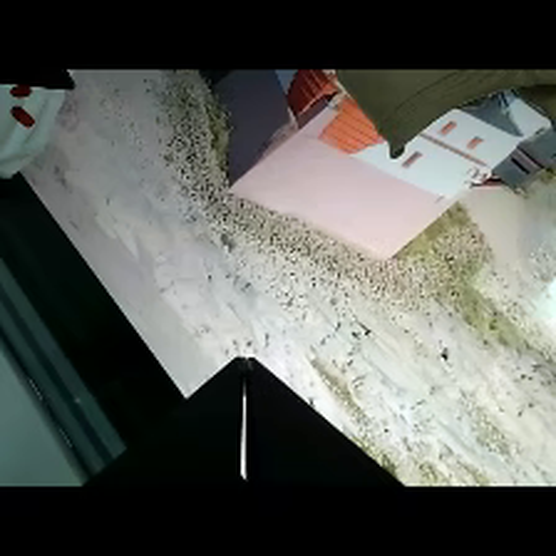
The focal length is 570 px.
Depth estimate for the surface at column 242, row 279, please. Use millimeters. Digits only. 496
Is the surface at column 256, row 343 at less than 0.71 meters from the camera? Yes
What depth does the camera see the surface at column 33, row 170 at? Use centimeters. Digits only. 59.6
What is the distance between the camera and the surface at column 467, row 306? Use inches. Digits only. 17.4
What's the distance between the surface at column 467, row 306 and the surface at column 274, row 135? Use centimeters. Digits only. 23.0
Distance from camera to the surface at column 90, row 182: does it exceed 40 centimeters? Yes
